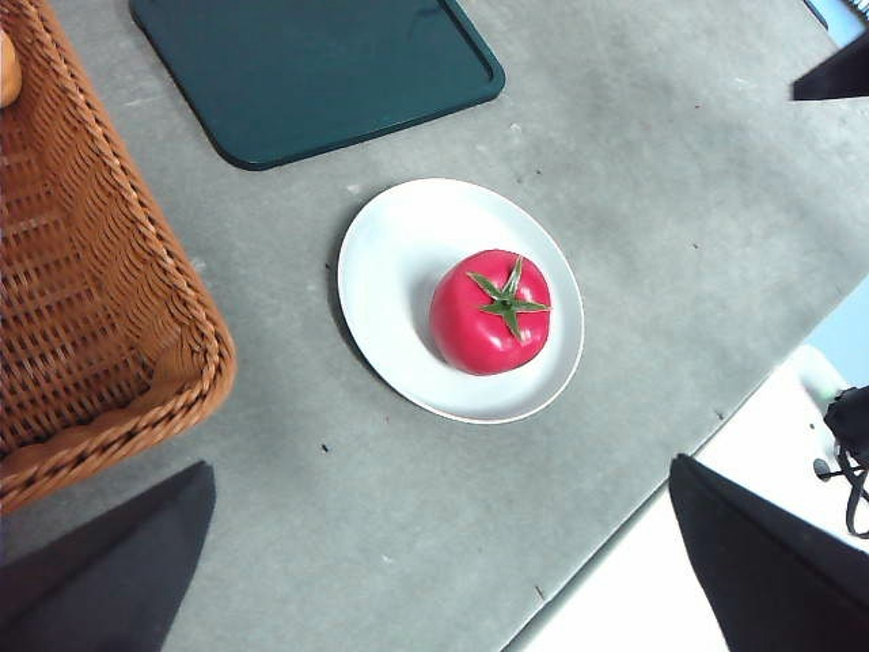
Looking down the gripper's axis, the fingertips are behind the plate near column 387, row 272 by 31 cm.
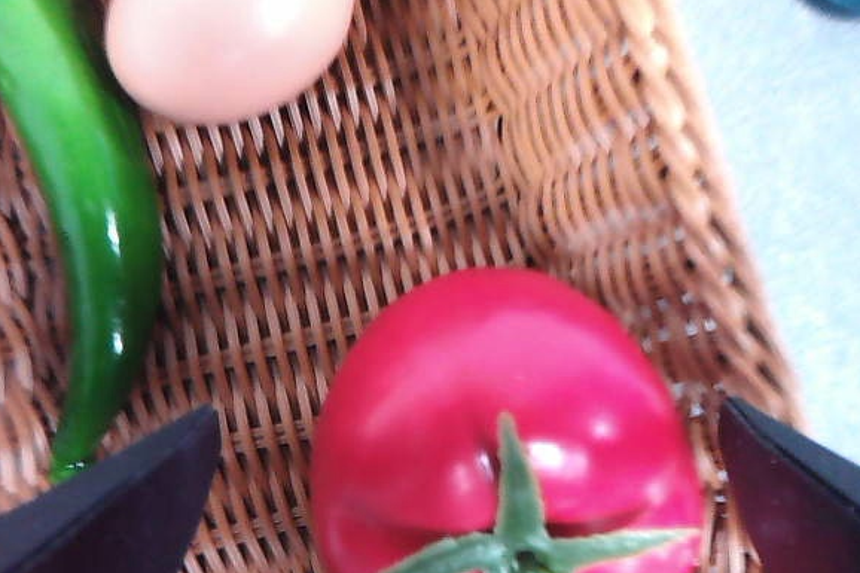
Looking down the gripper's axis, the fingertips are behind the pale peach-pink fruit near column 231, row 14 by 6 cm.
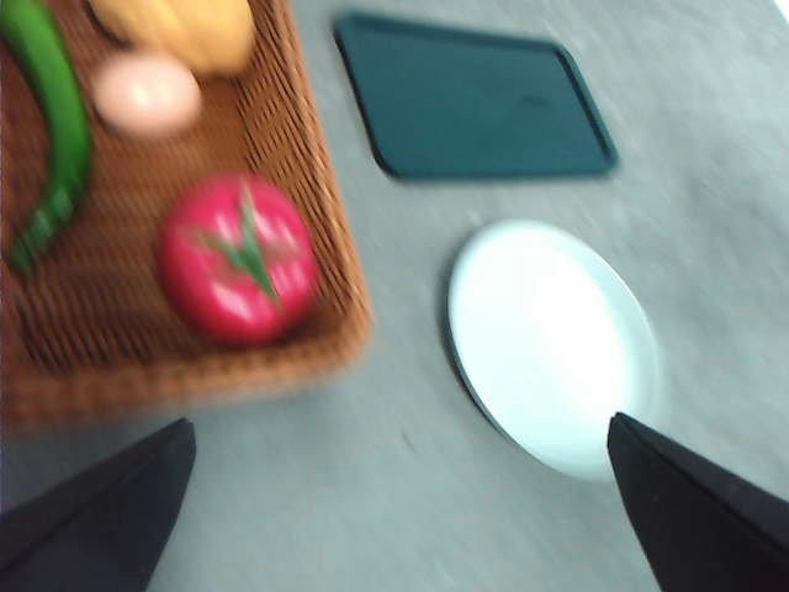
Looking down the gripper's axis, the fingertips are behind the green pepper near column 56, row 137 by 20 cm.
